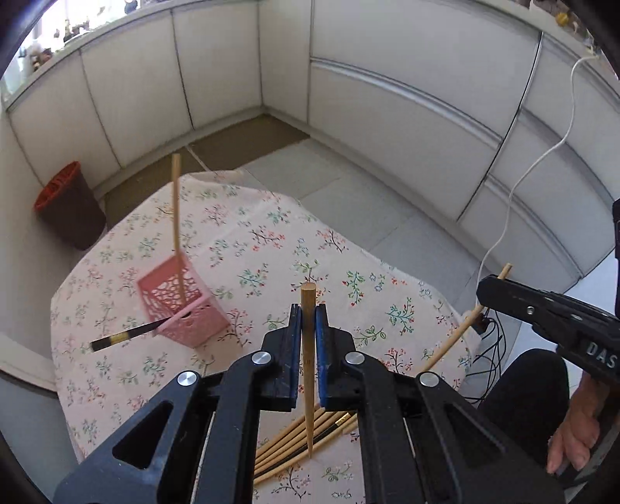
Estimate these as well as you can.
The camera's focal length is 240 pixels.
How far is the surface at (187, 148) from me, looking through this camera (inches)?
39.9 in
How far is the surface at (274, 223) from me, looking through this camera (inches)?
15.8 in
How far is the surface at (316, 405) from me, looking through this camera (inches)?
9.6 in
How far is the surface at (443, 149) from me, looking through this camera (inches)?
21.9 in
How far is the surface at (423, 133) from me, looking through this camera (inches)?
22.9 in
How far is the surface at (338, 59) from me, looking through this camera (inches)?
24.2 in
